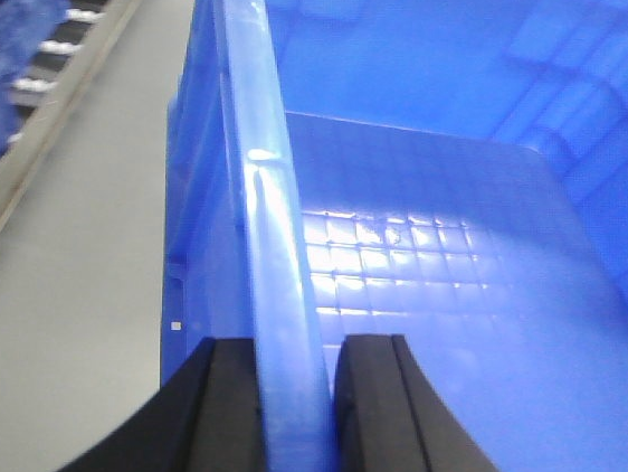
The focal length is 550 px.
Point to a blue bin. column 428, row 257
